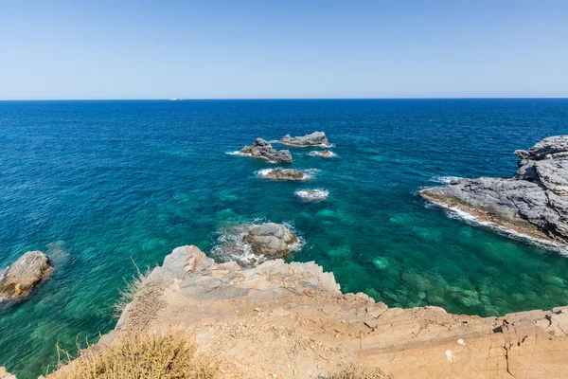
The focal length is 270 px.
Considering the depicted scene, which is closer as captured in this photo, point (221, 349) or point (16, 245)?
point (221, 349)

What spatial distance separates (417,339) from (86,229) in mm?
45000

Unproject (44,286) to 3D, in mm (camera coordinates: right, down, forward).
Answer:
(-27222, 11007, 30375)

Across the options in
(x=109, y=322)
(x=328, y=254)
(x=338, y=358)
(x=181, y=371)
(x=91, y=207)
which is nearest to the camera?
(x=181, y=371)

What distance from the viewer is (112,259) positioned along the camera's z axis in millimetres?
34438

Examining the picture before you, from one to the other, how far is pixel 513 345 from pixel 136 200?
178 ft

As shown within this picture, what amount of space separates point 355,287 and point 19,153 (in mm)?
101493

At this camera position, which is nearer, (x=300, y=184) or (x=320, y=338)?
(x=320, y=338)

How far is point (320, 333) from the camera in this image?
57.3 ft

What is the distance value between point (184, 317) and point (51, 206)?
43659 millimetres

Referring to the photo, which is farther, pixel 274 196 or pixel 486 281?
pixel 274 196

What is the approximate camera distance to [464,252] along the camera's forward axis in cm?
3503

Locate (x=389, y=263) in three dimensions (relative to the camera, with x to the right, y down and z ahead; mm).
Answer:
(13119, 9236, 33281)

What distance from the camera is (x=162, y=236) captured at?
128 feet

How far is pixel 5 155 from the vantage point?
2972 inches

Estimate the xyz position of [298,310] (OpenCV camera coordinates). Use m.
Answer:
(1.09, 8.96, 19.88)

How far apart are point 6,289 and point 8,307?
2.77 m

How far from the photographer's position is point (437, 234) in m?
38.9

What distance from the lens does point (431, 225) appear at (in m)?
41.0

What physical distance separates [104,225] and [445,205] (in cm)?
5634

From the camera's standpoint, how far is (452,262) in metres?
33.2

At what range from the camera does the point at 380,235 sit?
39.1 metres

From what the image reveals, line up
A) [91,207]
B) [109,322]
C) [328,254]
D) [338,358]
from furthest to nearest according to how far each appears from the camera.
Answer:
[91,207] > [328,254] > [109,322] > [338,358]
